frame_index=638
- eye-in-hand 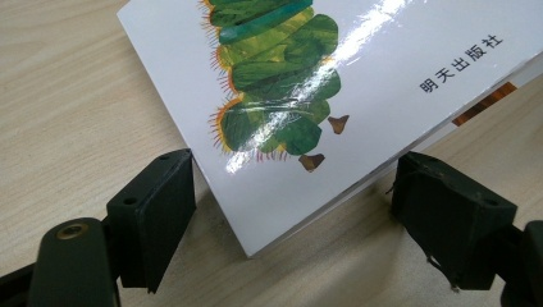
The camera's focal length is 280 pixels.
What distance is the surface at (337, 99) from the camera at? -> 0.081 meters
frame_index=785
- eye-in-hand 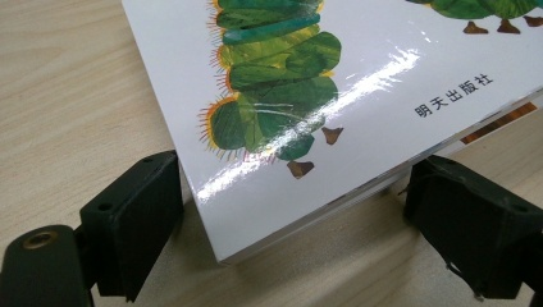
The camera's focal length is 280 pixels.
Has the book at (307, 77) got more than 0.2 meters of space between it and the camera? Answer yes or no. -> No
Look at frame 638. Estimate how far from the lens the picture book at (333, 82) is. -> 0.083 meters
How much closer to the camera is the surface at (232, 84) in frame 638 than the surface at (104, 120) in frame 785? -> 0.029 meters
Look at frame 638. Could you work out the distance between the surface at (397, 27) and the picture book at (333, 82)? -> 0.026 meters
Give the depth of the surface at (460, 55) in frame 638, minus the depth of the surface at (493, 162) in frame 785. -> -0.027 meters
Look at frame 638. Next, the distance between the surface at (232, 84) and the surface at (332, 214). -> 0.059 meters
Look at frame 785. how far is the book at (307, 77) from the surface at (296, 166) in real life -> 0.029 meters
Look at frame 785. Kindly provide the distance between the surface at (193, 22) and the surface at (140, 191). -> 0.066 meters
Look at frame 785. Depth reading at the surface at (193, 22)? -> 0.101 meters
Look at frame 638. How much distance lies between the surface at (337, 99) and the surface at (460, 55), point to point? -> 0.041 meters
